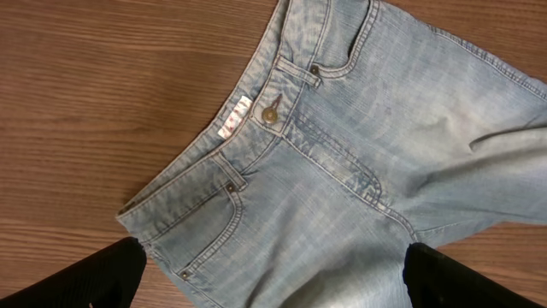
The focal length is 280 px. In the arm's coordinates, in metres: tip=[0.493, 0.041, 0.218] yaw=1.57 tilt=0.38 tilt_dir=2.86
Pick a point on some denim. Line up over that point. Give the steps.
Denim: pixel (396, 162)
Spot straight below the gripper: (251, 166)
Error right in the image ≈ 0.173 m
Error up in the image ≈ 0.005 m
Image right, in the arm's axes = (cos(yaw), sin(yaw)) = (cos(1.57), sin(1.57)) = (0.001, 1.000)
Image up, in the arm's axes = (-sin(yaw), cos(yaw)) = (-1.000, 0.001)
Move = error right × image right + error up × image up = 0.173 × (0.001, 1.000) + 0.005 × (-1.000, 0.001) = (-0.005, 0.173) m
New position = tip + move = (0.493, 0.041) + (-0.005, 0.173) = (0.488, 0.214) m
Length of the move = √((-0.005)² + 0.173²) = 0.173 m
Already lined up (within 0.02 m)? 0.173 ≥ 0.02, so no
